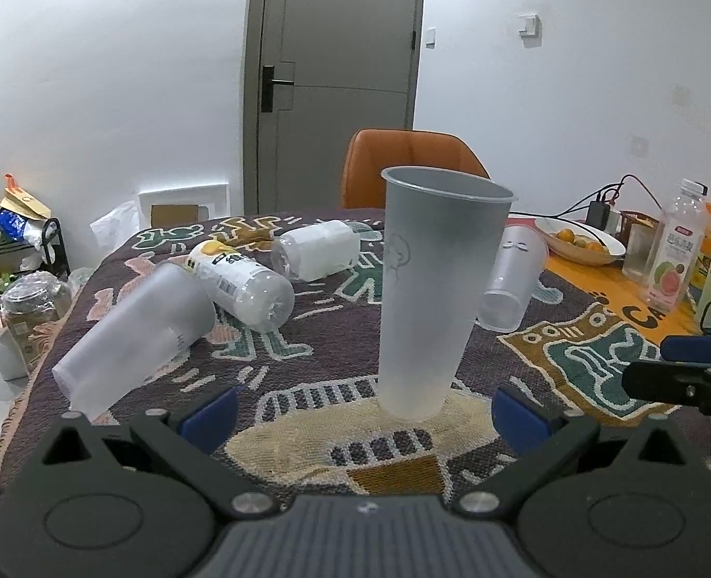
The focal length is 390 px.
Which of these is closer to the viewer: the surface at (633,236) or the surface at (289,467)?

The surface at (289,467).

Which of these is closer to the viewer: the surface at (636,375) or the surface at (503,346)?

The surface at (636,375).

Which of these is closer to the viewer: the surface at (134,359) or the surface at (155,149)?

The surface at (134,359).

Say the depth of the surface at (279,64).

61.5 inches.

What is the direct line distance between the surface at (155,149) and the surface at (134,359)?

64.1 inches.

